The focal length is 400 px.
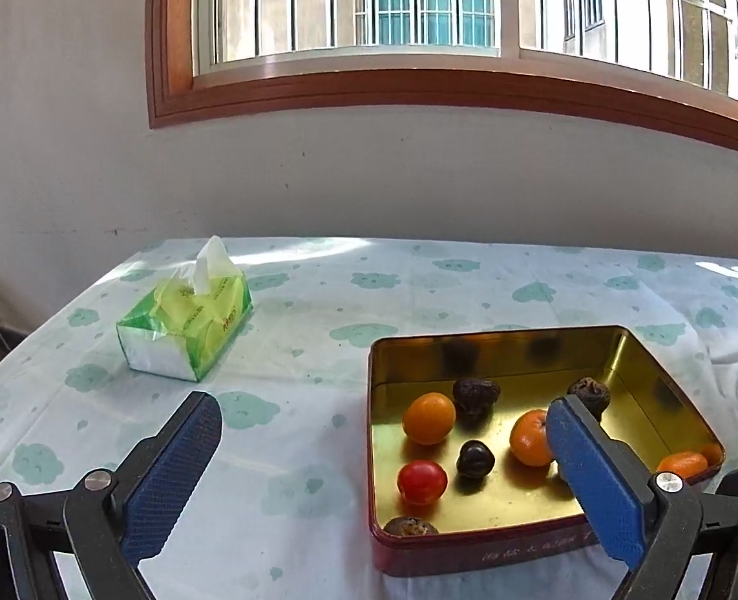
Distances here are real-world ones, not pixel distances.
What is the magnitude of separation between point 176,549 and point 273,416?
5.43 inches

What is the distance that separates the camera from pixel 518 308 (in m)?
0.444

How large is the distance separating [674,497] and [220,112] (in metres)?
0.838

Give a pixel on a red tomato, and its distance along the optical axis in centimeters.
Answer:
[421, 482], 22.1 centimeters

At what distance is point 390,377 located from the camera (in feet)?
1.088

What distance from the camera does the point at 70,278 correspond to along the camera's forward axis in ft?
3.254

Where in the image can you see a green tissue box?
(187,325)

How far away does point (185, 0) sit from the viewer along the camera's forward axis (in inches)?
25.10

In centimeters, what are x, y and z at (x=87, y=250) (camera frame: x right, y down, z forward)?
(-80.9, -13.0, 92.6)

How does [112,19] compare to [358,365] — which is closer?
[358,365]

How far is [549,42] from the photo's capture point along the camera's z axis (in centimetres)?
69.9

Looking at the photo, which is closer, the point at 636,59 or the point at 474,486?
the point at 474,486

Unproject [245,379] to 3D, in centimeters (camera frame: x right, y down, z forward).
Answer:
(-11.3, 7.3, 34.7)

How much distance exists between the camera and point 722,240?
0.610 meters

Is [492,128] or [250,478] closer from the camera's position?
[250,478]

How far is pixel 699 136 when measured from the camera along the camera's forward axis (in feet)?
1.735

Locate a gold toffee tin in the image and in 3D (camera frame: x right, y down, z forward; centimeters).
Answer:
(478, 555), at (5.6, 13.5, 17.2)

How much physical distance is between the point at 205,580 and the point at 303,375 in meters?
0.204

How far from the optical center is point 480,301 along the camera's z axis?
18.10 inches

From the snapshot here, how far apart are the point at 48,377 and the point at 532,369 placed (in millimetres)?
501
